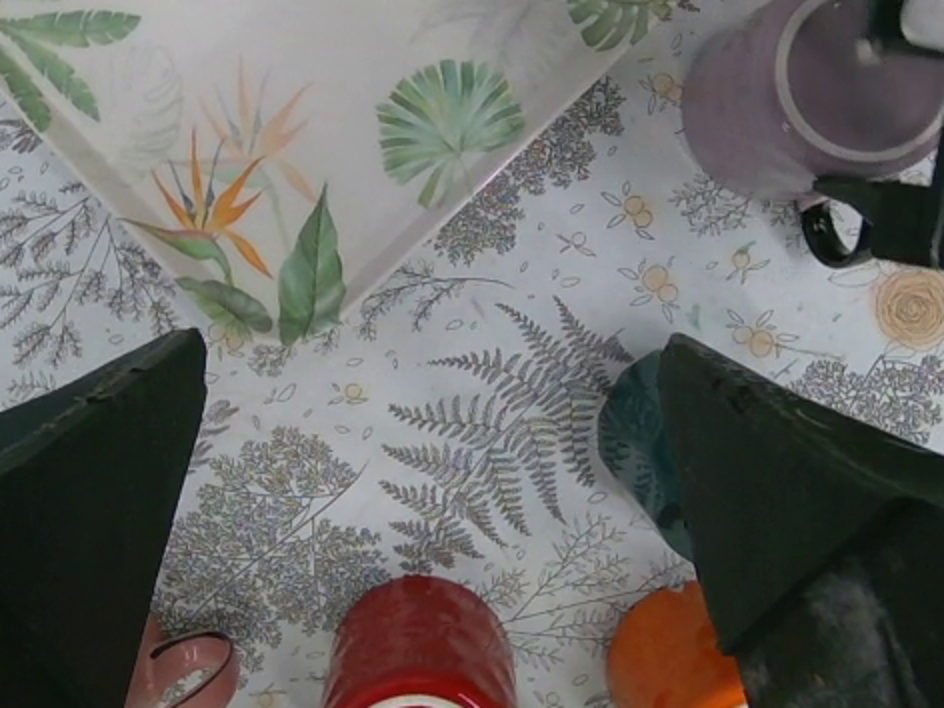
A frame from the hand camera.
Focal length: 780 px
quick check: the pale pink mug at (165,661) left or right of the tool tip
1. right
2. left
Answer: 2.
How far from the tips of my gripper is the mauve mug at (787,111)?
1. 207 millimeters
2. 365 millimeters
Answer: 1.
